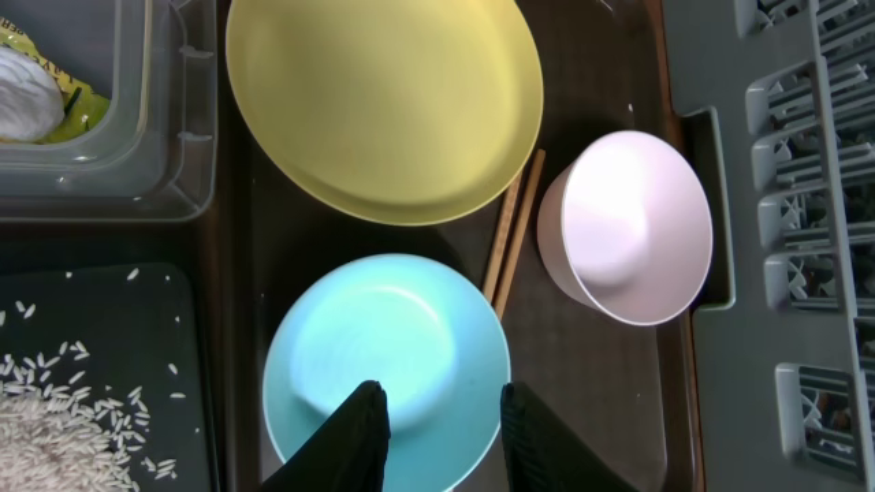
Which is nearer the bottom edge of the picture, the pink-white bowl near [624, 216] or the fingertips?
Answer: The fingertips are nearer the bottom of the picture than the pink-white bowl near [624, 216].
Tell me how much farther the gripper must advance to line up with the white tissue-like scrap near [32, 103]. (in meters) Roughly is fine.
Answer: Roughly 0.12m ahead of the tips.
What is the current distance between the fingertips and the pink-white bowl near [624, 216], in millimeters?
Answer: My estimate: 263mm.
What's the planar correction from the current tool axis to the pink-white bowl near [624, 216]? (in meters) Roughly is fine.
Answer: You'd move 0.13m to the right and 0.05m down.
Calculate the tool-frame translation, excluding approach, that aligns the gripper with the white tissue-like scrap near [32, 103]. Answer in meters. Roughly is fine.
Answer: Shift 0.17m to the left and 0.05m up.
